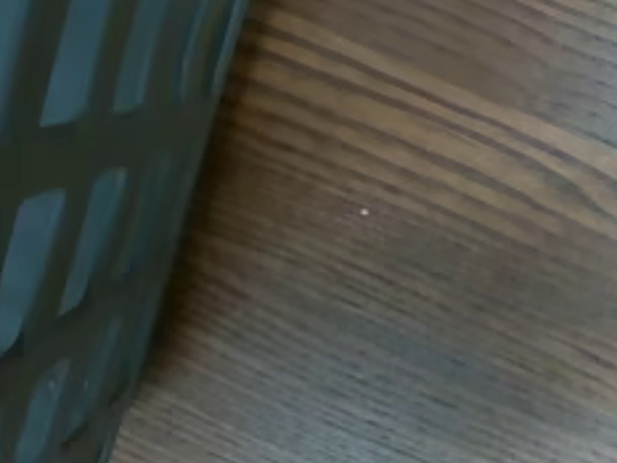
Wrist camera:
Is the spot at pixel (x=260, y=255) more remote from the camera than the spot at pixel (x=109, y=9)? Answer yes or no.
Yes.

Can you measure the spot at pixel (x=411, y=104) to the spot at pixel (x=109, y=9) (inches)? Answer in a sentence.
The direct distance between the spot at pixel (x=411, y=104) and the spot at pixel (x=109, y=9) works out to 4.5 in.

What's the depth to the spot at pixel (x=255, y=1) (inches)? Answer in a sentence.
The estimated depth of the spot at pixel (x=255, y=1) from the camera is 9.5 in.

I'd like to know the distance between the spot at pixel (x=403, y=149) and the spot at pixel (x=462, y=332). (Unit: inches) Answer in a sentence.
From the spot at pixel (x=403, y=149) to the spot at pixel (x=462, y=332) it is 2.1 in.

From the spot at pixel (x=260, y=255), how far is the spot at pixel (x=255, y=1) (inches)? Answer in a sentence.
The real-world distance between the spot at pixel (x=260, y=255) and the spot at pixel (x=255, y=1) is approximately 2.8 in.

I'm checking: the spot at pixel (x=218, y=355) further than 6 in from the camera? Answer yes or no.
Yes.

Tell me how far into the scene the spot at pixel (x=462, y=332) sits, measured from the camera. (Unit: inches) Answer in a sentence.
The range from the camera to the spot at pixel (x=462, y=332) is 9.5 in.

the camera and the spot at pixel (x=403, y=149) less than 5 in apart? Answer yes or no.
No.

